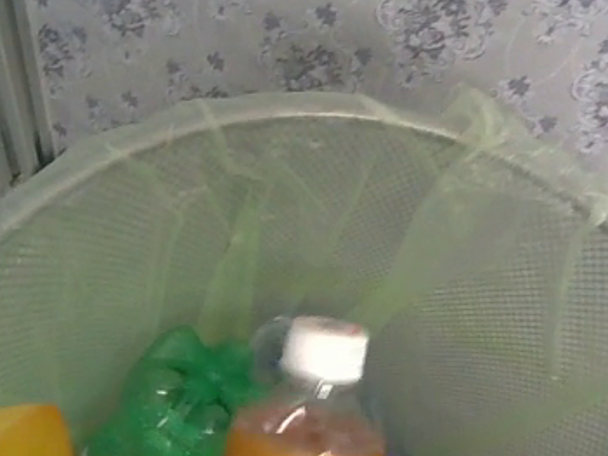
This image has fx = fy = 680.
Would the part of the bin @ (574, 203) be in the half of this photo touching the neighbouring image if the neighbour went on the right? Yes.
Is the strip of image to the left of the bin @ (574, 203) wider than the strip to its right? Yes.
